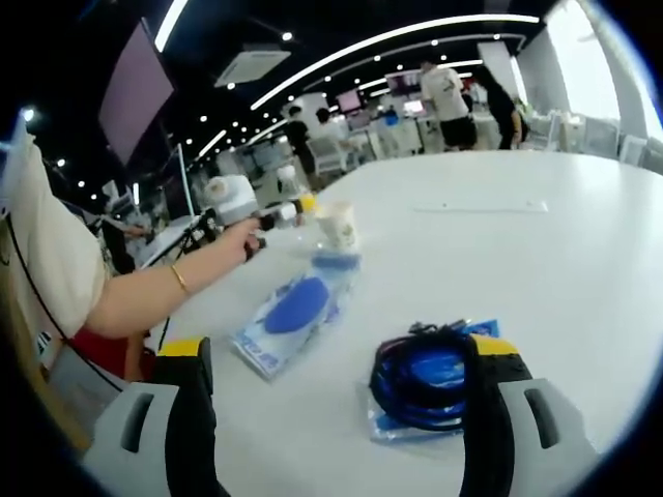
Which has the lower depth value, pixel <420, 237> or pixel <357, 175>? Going with pixel <420, 237>.
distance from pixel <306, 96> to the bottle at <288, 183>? ~5031 millimetres
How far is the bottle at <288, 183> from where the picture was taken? Roughly 401 millimetres.
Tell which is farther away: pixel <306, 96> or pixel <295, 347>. I think pixel <306, 96>.
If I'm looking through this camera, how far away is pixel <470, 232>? 320 millimetres.
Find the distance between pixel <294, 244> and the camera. 508 millimetres, roughly.
